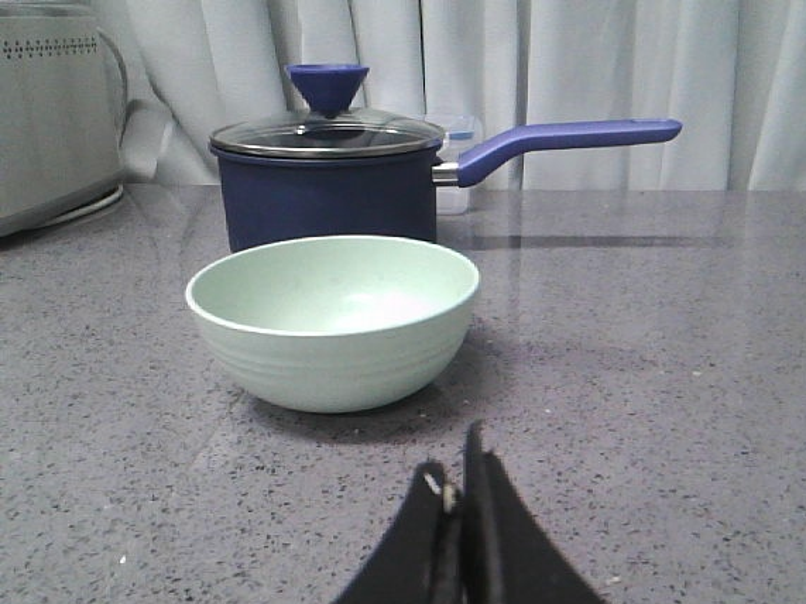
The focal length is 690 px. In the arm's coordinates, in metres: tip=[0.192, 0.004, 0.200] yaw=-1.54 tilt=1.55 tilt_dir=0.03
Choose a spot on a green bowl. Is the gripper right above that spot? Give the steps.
Green bowl: pixel (335, 319)
Going straight down, the gripper lands: below the image
Offset right in the image ~ -0.071 m
Offset up in the image ~ 0.264 m
Image right, in the arm's axes = (cos(yaw), sin(yaw)) = (cos(-1.54), sin(-1.54)) = (0.031, -1.000)
Image up, in the arm's axes = (-sin(yaw), cos(yaw)) = (1.000, 0.031)
Move = offset right * image right + offset up * image up = -0.071 * (0.031, -1.000) + 0.264 * (1.000, 0.031) = (0.262, 0.079) m
New position = tip + move = (0.192, 0.004) + (0.262, 0.079) = (0.454, 0.083) m
Length of the move = sqrt(0.262**2 + 0.079**2) = 0.274 m
Lined up (within 0.02 m)? 0.274 >= 0.02, so no
